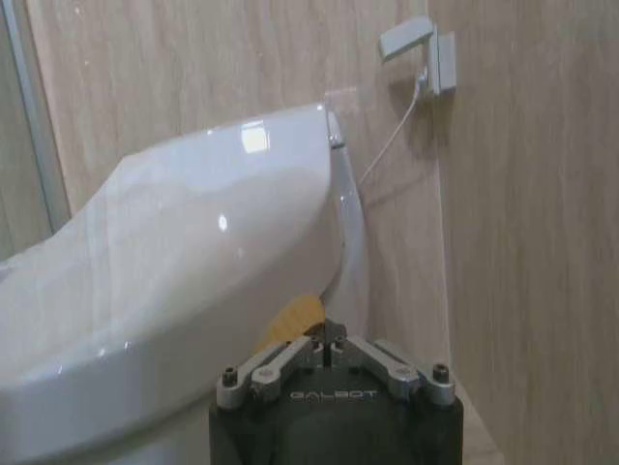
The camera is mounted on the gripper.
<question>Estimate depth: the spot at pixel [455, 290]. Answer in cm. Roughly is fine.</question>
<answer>The spot at pixel [455, 290] sits 82 cm from the camera.</answer>
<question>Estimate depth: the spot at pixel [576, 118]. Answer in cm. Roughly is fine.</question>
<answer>The spot at pixel [576, 118] sits 40 cm from the camera.</answer>
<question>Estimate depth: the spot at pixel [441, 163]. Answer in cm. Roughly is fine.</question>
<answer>The spot at pixel [441, 163] sits 80 cm from the camera.</answer>
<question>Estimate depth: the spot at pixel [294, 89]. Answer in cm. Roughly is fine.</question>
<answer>The spot at pixel [294, 89] sits 82 cm from the camera.</answer>
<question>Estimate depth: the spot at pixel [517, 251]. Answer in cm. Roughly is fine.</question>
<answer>The spot at pixel [517, 251] sits 55 cm from the camera.</answer>
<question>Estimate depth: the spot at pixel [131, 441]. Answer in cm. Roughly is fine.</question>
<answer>The spot at pixel [131, 441] sits 19 cm from the camera.</answer>
